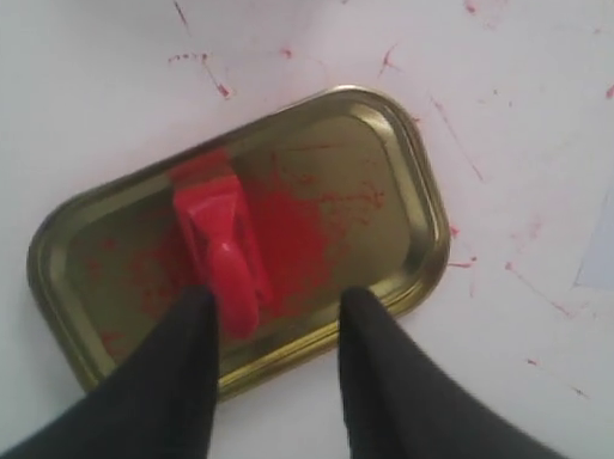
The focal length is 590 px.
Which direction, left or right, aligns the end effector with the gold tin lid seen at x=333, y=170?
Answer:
Right
